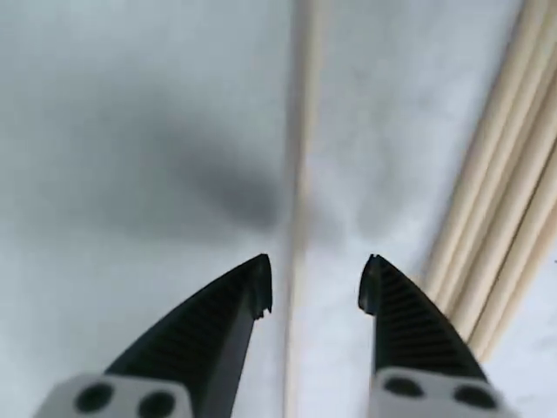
Question: Could you estimate how far point 492,401 is from the camera? Measure in centimeters.
Answer: 7.3

Question: Point 260,305 and point 484,317: which of them is farther from the lens?
Answer: point 484,317

Question: what is distance of point 476,14 to the camera
Measure in centimeters.
Answer: 12.0

Question: 6cm — is point 53,55 closer than that to the camera? (Y/N)
Answer: N

Question: Report the depth value at point 341,15. Measure in centimeters.
Answer: 11.9

